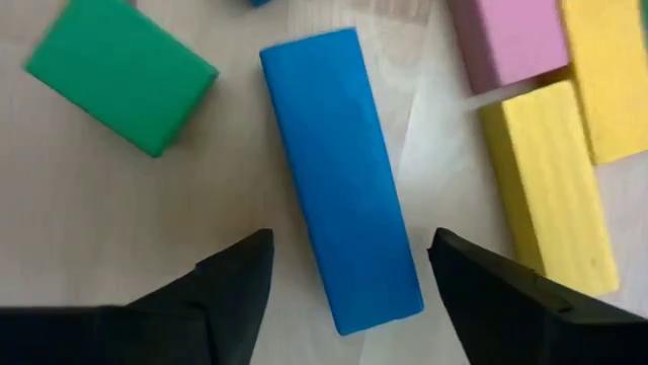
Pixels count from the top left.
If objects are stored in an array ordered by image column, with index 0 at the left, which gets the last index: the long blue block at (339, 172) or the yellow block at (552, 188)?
the yellow block
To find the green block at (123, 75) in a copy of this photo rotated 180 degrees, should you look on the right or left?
right
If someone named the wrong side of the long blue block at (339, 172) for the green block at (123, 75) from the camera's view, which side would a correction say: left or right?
left
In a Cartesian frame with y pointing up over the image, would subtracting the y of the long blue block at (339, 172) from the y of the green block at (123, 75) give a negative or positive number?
positive
